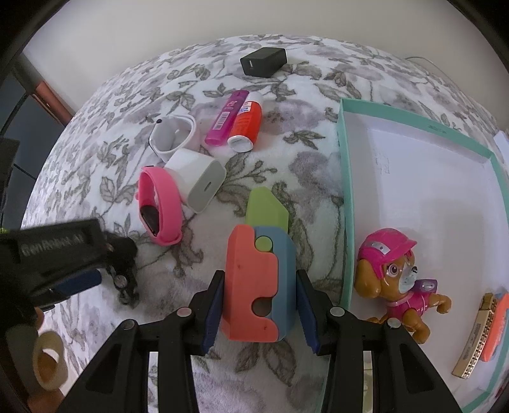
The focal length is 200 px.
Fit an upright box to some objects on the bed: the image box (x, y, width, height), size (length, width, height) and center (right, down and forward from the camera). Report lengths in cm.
- pink wristband: [136, 166, 47, 80]; [6.4, 4.6, 4.2]; [-7.5, -0.2, 14.3] cm

